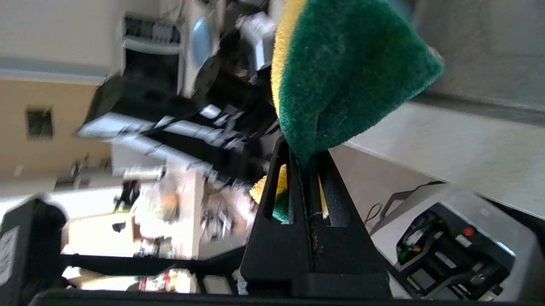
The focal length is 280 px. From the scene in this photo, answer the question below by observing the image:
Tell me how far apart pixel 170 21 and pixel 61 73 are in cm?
66.9

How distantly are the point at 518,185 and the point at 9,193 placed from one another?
3656mm

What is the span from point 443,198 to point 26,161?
11.485ft

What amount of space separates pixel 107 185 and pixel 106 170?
240 mm

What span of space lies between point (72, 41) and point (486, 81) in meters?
1.704

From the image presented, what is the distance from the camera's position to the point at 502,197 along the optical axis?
0.334 metres

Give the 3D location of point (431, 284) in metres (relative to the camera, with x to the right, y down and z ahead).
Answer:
(0.533, 0.450, 0.903)

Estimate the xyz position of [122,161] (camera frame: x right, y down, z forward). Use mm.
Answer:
(-936, 58, 1683)

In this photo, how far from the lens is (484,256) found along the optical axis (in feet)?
3.003

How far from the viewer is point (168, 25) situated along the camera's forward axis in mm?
1233

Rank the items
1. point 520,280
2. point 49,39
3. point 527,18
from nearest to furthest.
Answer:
point 527,18, point 520,280, point 49,39

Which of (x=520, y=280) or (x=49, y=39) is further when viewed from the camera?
(x=49, y=39)

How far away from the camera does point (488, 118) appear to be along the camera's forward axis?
34.9 centimetres

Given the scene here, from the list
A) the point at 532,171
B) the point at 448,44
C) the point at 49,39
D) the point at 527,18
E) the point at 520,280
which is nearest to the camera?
the point at 532,171

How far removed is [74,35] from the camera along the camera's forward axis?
4.435ft

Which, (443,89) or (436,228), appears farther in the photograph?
(436,228)

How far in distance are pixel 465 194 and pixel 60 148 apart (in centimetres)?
341.2

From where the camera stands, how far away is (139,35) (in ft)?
3.831

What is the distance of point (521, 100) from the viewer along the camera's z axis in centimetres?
48.3

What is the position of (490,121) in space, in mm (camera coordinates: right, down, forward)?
(280, -39, 345)

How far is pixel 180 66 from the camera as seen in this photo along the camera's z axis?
134.2cm

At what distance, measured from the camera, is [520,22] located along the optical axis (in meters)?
0.483
